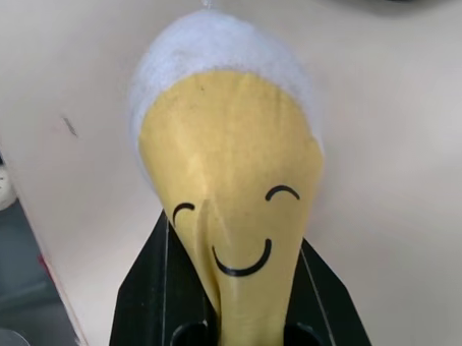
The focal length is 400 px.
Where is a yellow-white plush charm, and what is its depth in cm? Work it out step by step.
Pixel: (226, 135)
Edge pixels: (169, 218), (321, 157)
Apparent size = √((321 − 169)² + (218 − 157)²) = 164 px
Actual size ≈ 2.8 cm
Distance from the camera = focal length × actual size ÷ apparent size = 400 × 2.8 ÷ 164 = 6.8 cm
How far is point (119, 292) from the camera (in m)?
0.066
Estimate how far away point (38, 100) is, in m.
0.209
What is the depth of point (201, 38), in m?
0.079
